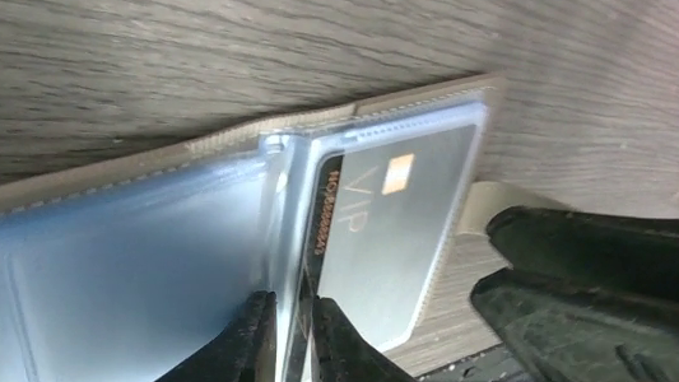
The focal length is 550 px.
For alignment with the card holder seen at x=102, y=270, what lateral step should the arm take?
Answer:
Around 3.6cm left.
